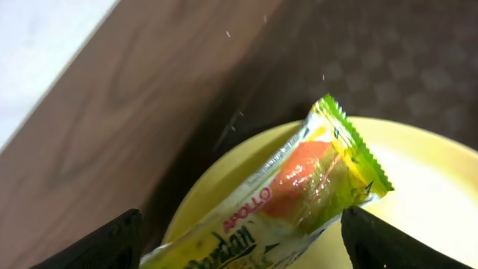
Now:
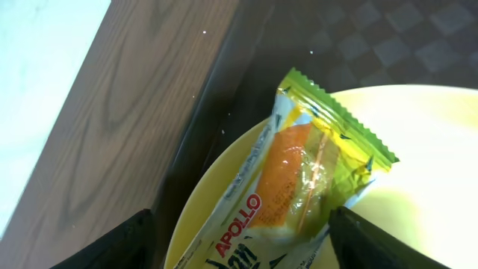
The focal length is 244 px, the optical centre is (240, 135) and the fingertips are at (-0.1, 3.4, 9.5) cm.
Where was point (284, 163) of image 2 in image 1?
[299, 168]
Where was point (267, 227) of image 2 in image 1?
[270, 217]
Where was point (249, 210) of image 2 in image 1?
[259, 199]
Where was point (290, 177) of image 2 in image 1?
[301, 181]
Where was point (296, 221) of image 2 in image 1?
[296, 218]
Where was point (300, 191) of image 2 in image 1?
[306, 195]
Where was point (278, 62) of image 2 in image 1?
[295, 78]
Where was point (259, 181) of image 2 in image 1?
[275, 178]
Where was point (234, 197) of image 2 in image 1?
[254, 185]
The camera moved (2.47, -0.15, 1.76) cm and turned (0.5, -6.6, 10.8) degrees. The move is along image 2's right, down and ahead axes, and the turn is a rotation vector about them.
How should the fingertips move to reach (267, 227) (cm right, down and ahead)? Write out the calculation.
Same point in image 1: (270, 217)
Lens distortion: small
Corrected for the turn = (270, 217) rotated by (-0.5, 6.6, -10.8) degrees = (315, 211)
Parallax in x = 315 - 267 = 48 px
Pixels from centre = 315 - 240 = 75 px
Depth = (focal length · move right - pixels from centre · move ahead) / parallax = (244 · 2.47 - 75 · 1.76) / 48 = (602.68 - 132) / 48 = 470.68 / 48 = 9.8 cm
Right of the camera = (x - centre x) · depth / focal length = (267 - 240) · 9.8 / 244 = 1.1 cm
Down from the camera = (y - centre y) · depth / focal length = (227 - 135) · 9.8 / 244 = 3.7 cm
From the fingertips = (right, down, depth) - fingertips = (1.1, 3.7, 9.8) - (-0.1, 3.4, 9.5) = (1.2, 0.3, 0.3) cm
Between the fingers? yes
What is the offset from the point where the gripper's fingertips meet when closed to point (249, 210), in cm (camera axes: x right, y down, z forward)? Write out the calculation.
Same point in image 1: (259, 199)
Lens distortion: small
Corrected for the turn = (259, 199) rotated by (-0.5, 6.6, -10.8) degrees = (300, 195)
Parallax in x = 300 - 249 = 51 px
Pixels from centre = 300 - 240 = 60 px
Depth = (focal length · move right - pixels from centre · move ahead) / parallax = (244 · 2.47 - 60 · 1.76) / 51 = (602.68 - 105.6) / 51 = 497.08 / 51 = 9.7 cm
Right of the camera = (x - centre x) · depth / focal length = (249 - 240) · 9.7 / 244 = 0.4 cm
Down from the camera = (y - centre y) · depth / focal length = (210 - 135) · 9.7 / 244 = 3.0 cm
From the fingertips = (right, down, depth) - fingertips = (0.4, 3.0, 9.7) - (-0.1, 3.4, 9.5) = (0.5, -0.4, 0.2) cm
Between the fingers? yes
